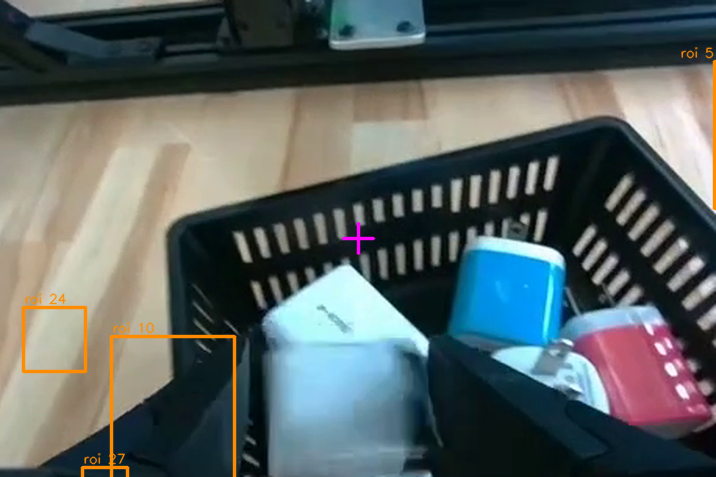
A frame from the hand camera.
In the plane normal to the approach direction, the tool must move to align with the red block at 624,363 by 8cm right and 1cm down.
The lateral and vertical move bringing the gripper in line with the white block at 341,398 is 0cm left and 2cm down.
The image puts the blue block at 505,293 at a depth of 15cm.
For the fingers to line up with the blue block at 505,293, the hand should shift 5cm right.
